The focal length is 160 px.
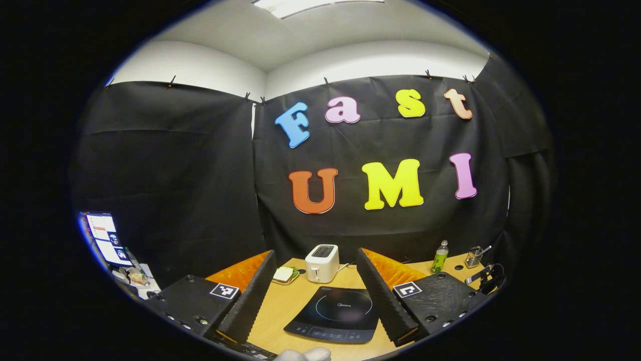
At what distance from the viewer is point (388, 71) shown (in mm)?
966

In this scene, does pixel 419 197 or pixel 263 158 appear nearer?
pixel 419 197

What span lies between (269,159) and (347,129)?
554 mm

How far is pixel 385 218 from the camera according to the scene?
2.644 ft

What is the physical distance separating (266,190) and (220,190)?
12.47 inches

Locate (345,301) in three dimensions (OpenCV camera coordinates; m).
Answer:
(0.091, 0.479, 0.419)

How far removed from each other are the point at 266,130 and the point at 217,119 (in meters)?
0.373

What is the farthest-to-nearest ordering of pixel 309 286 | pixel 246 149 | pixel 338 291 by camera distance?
pixel 246 149 → pixel 309 286 → pixel 338 291

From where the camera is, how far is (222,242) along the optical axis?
0.764 m

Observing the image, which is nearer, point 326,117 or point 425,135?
point 425,135

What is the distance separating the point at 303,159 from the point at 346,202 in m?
0.393

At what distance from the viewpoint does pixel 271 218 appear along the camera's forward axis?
3.293 ft

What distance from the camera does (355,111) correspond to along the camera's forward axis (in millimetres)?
866

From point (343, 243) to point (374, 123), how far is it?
32.18 inches

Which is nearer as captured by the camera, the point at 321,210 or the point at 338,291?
the point at 338,291

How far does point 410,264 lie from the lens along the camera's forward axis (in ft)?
2.080

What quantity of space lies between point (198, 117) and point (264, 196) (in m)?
0.751

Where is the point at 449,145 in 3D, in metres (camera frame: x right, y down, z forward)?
(0.762, -0.251, 0.690)

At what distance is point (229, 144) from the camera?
35.52 inches

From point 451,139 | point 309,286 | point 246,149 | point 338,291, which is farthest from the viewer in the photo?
point 246,149

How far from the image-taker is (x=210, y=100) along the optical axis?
2.455 ft

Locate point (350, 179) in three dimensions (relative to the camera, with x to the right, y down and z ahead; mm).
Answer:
(173, -22, 881)

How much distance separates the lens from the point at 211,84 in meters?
0.968
